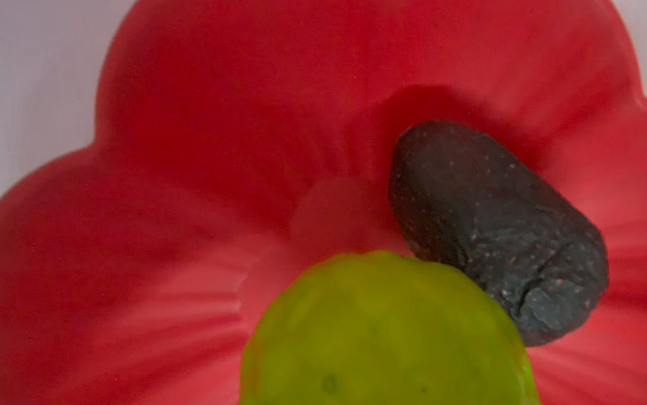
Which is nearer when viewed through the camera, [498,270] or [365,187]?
[498,270]

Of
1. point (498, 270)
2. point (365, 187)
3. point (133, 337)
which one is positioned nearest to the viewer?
point (498, 270)

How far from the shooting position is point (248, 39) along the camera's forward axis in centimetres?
11.7

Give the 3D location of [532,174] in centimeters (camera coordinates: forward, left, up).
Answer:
(11.7, -7.3, 0.9)

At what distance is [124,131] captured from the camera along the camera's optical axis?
0.390 feet

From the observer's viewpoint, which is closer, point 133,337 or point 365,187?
point 133,337

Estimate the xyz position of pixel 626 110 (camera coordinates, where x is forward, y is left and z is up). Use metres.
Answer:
(0.114, -0.107, 0.031)

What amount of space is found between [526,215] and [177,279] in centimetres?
12.4

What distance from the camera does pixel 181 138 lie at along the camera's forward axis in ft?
0.414

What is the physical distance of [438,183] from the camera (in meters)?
0.123

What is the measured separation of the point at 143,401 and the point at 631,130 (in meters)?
0.198

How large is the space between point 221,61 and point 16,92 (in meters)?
0.086

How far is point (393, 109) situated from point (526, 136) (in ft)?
0.175

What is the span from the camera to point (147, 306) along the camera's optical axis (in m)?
0.135

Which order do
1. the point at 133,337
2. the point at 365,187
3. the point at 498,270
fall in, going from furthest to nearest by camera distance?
the point at 365,187 > the point at 133,337 > the point at 498,270

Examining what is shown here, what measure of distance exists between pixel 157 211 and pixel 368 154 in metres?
0.077

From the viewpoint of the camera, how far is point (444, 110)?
13.8 centimetres

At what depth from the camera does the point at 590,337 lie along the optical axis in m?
0.150

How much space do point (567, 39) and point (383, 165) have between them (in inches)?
2.98

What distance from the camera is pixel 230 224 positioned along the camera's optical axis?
0.145 meters

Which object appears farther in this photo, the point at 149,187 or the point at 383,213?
the point at 383,213

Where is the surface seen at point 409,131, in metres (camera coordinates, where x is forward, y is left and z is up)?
(0.141, -0.034, 0.026)

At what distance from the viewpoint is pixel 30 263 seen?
11.6cm
